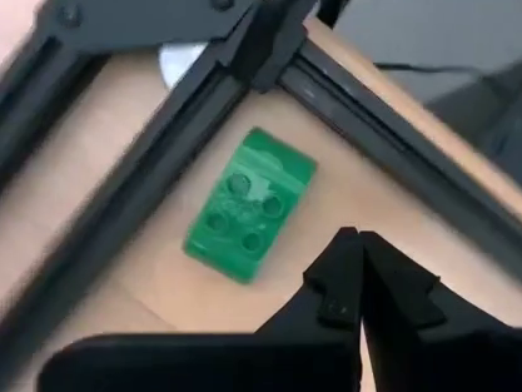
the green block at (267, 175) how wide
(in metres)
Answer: 0.030m.
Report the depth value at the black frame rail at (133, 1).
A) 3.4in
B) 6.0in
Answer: B) 6.0in
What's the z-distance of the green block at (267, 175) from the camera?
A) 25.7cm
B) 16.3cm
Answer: B) 16.3cm
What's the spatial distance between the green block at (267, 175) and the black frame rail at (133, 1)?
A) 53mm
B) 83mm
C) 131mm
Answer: B) 83mm
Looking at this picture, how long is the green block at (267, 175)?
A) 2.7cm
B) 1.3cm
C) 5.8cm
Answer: C) 5.8cm
